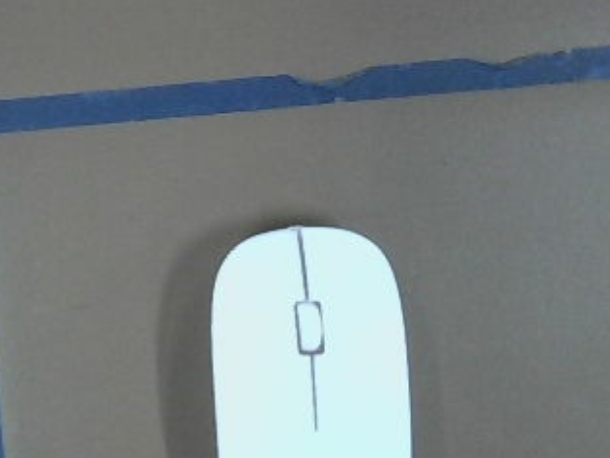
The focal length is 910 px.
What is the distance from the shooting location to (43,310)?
274 millimetres

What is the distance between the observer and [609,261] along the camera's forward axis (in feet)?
0.984

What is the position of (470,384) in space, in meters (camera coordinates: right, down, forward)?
(0.052, 0.050, 0.301)

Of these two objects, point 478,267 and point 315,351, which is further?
point 478,267

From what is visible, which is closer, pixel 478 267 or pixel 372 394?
pixel 372 394

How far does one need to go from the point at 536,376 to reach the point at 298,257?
0.092 metres

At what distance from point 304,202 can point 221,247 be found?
2.9 centimetres

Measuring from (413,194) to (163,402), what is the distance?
10.2 cm

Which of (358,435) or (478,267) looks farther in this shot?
(478,267)

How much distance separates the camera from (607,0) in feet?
0.931

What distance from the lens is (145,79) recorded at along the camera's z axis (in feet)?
0.873

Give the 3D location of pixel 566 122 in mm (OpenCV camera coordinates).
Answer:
(78, -32, 289)

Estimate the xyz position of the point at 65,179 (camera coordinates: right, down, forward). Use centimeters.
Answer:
(-7.2, -1.5, 26.8)

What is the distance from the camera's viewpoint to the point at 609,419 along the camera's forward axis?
0.311 metres

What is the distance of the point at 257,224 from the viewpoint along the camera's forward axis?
28.0 centimetres

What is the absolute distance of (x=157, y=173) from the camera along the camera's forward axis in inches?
10.70

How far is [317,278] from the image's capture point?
267 millimetres

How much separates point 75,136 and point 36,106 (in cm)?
1.4

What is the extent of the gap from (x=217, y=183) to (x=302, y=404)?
0.070 meters

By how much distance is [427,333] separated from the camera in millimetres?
295
